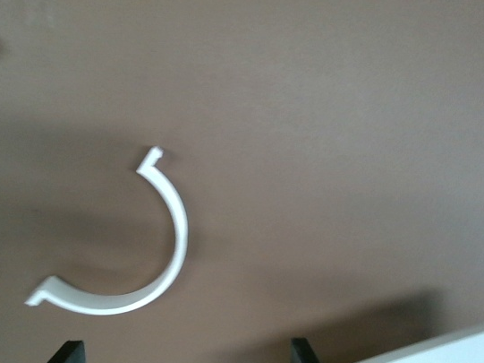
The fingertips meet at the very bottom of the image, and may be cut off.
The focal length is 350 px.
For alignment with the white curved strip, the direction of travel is left.
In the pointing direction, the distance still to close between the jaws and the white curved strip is 17.3 cm.
